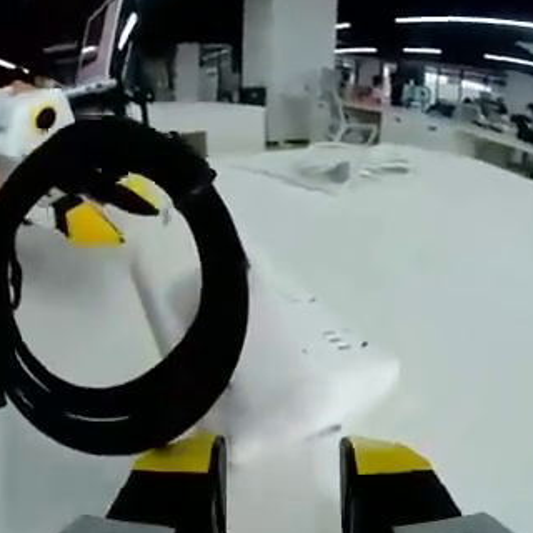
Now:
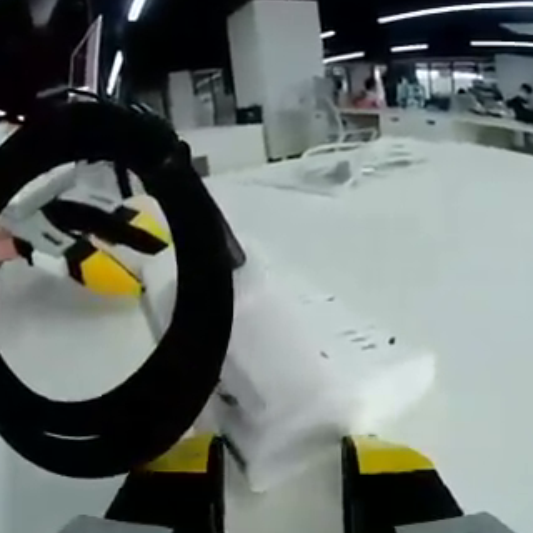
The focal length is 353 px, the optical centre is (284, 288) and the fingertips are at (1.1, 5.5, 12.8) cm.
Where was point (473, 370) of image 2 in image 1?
[437, 377]
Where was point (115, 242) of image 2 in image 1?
[105, 201]
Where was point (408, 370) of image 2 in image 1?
[376, 371]
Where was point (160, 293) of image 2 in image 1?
[171, 289]
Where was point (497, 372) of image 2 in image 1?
[457, 381]
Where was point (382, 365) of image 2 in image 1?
[354, 365]
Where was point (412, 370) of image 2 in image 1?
[379, 372]
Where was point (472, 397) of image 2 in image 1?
[433, 400]
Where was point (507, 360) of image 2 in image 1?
[468, 372]
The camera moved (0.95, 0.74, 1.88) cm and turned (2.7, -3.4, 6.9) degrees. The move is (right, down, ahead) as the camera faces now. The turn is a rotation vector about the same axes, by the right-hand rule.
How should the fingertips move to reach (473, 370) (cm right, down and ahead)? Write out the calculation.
In image 1: (437, 377)
Lens distortion: too large to triangulate
Estimated depth ~ 15.5 cm
Right of the camera ~ 9.5 cm
Down from the camera ~ 4.1 cm
From the fingertips = (right, down, depth) - fingertips = (9.5, 4.1, 15.5) - (1.1, 5.5, 12.8) = (8.4, -1.4, 2.7) cm
Between the fingers? no
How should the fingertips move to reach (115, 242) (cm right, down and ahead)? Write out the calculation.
In image 1: (105, 201)
Lens distortion: too large to triangulate
Estimated depth ~ 28.5 cm
Right of the camera ~ -14.9 cm
Down from the camera ~ -4.0 cm
From the fingertips = (right, down, depth) - fingertips = (-14.9, -4.0, 28.5) - (1.1, 5.5, 12.8) = (-16.0, -9.5, 15.7) cm
Between the fingers? no
